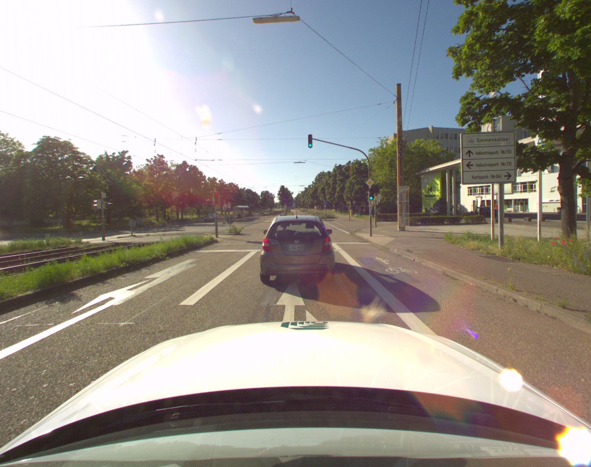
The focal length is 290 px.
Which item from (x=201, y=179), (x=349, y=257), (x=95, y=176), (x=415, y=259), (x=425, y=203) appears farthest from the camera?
(x=201, y=179)

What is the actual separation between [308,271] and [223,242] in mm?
11054

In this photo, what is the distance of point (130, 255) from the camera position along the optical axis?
8.92 metres

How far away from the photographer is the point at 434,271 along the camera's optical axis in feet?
24.9

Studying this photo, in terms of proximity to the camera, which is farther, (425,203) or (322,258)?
(425,203)

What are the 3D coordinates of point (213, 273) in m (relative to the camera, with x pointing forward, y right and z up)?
(7.76, -2.15, -1.02)

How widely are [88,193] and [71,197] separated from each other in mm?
2460

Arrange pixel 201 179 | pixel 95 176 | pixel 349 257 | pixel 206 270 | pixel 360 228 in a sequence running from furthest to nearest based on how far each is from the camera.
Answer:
pixel 201 179 > pixel 95 176 > pixel 360 228 > pixel 349 257 > pixel 206 270

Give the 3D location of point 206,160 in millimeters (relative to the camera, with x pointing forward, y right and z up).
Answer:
(21386, -6682, 5460)

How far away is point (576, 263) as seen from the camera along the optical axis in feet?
21.6

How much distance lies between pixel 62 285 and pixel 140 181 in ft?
178

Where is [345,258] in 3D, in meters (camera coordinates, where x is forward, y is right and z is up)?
(9.90, 1.75, -0.82)

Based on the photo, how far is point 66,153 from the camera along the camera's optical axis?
137ft

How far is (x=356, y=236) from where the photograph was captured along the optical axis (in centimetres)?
1940

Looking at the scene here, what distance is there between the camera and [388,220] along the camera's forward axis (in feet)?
141

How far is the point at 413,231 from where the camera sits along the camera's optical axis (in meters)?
20.8

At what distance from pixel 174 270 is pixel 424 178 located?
168 ft

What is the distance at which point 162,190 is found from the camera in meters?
54.4

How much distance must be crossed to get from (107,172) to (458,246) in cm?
4734

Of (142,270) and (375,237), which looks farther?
(375,237)

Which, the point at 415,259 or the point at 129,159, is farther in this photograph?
the point at 129,159

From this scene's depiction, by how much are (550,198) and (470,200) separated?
19.6m

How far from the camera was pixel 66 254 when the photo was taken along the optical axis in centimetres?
1301
